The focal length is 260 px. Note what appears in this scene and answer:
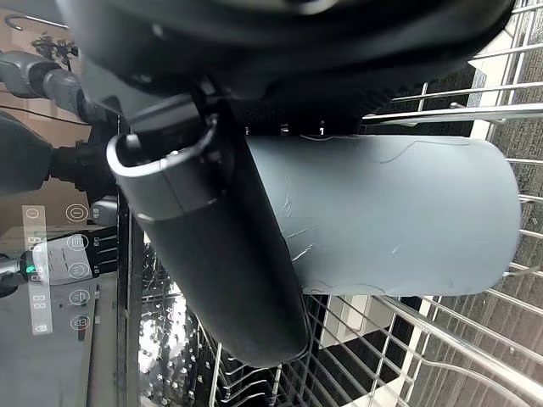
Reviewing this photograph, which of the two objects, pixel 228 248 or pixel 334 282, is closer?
pixel 228 248

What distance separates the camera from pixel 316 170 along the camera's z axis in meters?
0.091

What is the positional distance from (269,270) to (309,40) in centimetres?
5.5

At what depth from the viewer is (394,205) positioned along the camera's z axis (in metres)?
0.090

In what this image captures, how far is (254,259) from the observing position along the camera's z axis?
0.068m

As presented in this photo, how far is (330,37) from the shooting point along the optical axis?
4.6cm

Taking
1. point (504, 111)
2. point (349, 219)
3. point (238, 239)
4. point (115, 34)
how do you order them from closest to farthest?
point (115, 34), point (238, 239), point (349, 219), point (504, 111)

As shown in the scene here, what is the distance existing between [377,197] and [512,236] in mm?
51

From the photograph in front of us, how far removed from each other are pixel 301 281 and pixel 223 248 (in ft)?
0.127

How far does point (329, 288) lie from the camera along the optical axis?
0.301 ft

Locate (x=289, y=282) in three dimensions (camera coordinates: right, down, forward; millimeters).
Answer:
(6, 22, 81)

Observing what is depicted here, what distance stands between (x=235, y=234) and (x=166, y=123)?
0.097 ft

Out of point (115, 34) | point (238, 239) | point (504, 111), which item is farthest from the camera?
point (504, 111)

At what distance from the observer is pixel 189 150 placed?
0.054 m

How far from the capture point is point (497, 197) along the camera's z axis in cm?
9.3

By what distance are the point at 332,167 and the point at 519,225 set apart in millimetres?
72

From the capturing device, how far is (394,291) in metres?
0.092

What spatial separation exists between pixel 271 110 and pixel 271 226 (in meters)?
0.033

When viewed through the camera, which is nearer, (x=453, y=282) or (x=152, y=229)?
(x=152, y=229)

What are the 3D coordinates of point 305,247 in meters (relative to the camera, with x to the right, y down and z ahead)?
(0.012, 0.012, 0.088)

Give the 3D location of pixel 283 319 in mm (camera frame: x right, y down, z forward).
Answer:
(4, 34, 82)

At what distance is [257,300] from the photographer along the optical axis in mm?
75

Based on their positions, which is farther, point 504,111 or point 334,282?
point 504,111
